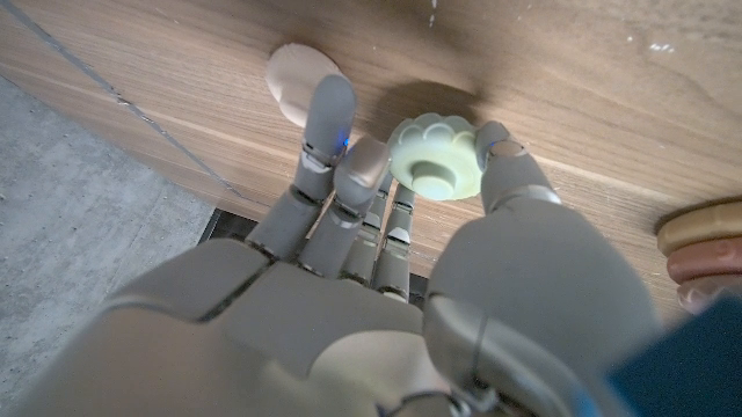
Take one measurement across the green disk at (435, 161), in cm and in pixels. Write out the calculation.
True span ~ 4.2 cm
Opposite edges: (435, 114), (435, 200)
Span in the image = 200 - 114 = 86 px
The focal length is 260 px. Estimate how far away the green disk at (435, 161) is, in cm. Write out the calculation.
Depth = focal length * true span / span in the image = 260 * 4.2 / 86 = 12.7 cm
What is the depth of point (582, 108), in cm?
12.4
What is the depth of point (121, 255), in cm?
57.1
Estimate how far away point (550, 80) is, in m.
0.116
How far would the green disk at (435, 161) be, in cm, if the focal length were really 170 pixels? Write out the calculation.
Depth = focal length * true span / span in the image = 170 * 4.2 / 86 = 8.3 cm
